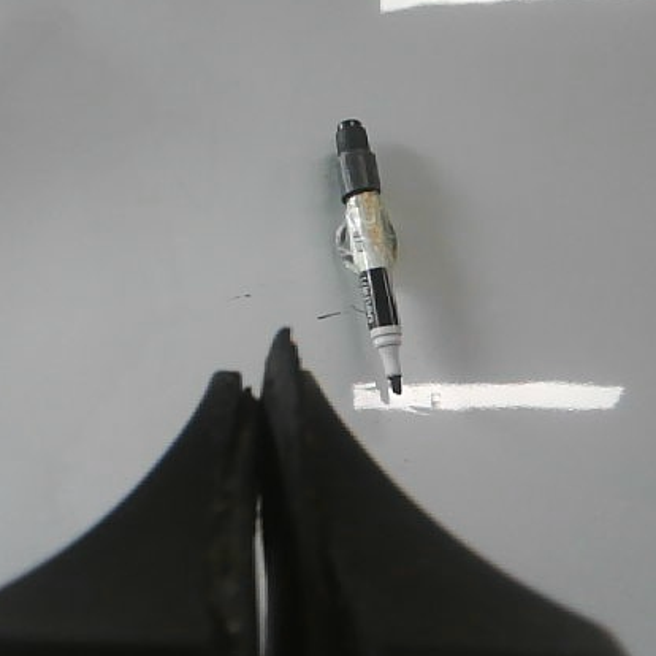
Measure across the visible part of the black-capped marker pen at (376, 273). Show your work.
True span ≈ 12.1 cm
Edge pixels: (339, 125), (400, 365)
Apparent span = √((400 − 339)² + (365 − 125)²) = 248 px
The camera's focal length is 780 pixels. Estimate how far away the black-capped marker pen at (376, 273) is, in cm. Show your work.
Depth = focal length × true span ÷ apparent span = 780 × 12.1 ÷ 248 = 38.1 cm
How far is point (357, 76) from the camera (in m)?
0.418
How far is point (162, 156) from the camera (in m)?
0.408
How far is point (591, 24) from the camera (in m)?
0.422
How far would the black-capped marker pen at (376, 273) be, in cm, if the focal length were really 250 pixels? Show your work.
Depth = focal length × true span ÷ apparent span = 250 × 12.1 ÷ 248 = 12.2 cm
